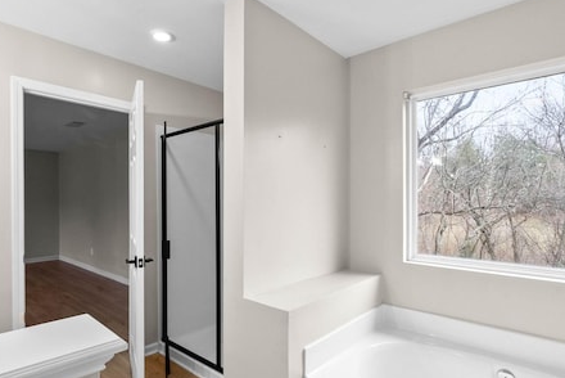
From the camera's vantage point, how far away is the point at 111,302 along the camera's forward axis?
4.18 meters

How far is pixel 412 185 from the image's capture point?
244cm

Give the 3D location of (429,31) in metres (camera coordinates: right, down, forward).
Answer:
(0.94, -1.01, 2.31)

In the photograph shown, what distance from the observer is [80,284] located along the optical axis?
4.99 meters

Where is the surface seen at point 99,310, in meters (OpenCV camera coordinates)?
(-2.10, 1.39, 3.87)

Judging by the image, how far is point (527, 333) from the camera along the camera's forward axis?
1951 millimetres

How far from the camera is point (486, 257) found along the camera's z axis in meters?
2.20

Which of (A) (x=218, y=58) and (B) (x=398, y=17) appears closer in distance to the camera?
(B) (x=398, y=17)

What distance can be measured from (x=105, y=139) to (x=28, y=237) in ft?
9.38

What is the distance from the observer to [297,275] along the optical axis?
7.12 ft

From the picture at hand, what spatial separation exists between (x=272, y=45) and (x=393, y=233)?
1.46m

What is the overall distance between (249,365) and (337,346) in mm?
512

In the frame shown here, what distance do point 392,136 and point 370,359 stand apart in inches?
56.8

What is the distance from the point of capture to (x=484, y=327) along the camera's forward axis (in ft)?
6.80

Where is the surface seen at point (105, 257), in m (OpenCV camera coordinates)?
(-2.88, 1.12, 5.51)

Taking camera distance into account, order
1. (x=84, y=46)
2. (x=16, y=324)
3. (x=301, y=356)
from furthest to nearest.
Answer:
(x=84, y=46) > (x=16, y=324) > (x=301, y=356)

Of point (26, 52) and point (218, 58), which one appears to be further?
point (218, 58)

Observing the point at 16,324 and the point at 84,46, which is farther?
the point at 84,46

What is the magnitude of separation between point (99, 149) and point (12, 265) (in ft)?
13.7

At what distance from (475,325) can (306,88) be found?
1.78 m

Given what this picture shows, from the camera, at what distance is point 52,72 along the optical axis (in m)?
2.28

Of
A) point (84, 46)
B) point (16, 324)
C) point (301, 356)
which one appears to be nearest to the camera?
point (301, 356)

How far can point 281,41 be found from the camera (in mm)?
2094
